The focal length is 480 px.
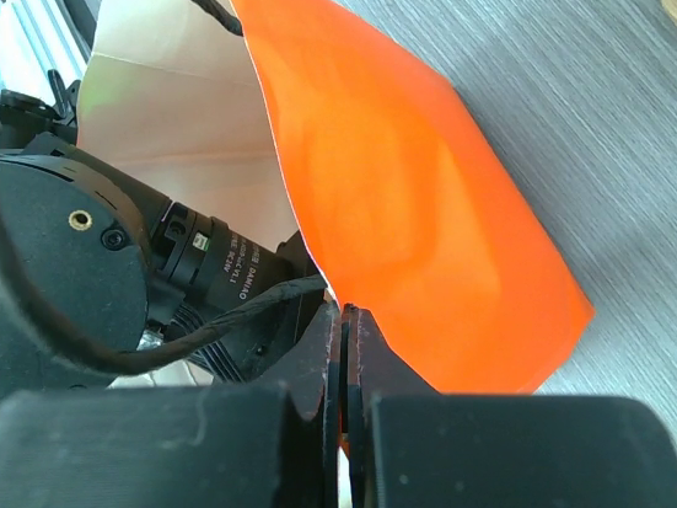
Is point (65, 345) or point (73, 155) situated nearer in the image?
point (65, 345)

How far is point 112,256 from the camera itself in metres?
0.15

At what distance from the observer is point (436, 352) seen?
0.567 feet

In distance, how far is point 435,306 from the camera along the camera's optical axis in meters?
0.18

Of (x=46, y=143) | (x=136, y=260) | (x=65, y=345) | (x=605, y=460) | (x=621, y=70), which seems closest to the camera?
(x=605, y=460)

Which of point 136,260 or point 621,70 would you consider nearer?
point 136,260

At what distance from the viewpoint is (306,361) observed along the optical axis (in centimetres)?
9.8

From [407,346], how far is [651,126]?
27.6 centimetres

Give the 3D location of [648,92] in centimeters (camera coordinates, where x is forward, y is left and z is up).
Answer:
(32.4, -21.5, 11.2)

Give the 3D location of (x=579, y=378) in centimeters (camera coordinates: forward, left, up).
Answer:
(33.8, -17.4, -9.0)

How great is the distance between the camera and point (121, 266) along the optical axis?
147mm

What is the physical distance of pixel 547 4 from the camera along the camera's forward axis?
35.6 cm

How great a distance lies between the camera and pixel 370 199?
7.00 inches

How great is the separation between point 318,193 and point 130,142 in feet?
0.55

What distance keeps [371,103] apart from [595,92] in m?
0.23

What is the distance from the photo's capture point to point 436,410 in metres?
0.03

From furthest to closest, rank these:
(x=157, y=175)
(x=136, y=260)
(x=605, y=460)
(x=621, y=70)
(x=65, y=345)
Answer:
(x=621, y=70)
(x=157, y=175)
(x=136, y=260)
(x=65, y=345)
(x=605, y=460)

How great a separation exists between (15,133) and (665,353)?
1.838 ft

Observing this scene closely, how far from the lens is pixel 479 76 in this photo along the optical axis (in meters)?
0.38

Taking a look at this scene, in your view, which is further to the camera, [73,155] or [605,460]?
[73,155]

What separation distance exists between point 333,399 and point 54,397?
52 mm

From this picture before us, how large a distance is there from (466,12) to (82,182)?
0.34 metres

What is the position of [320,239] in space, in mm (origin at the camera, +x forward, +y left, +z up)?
(159, 6, 5)
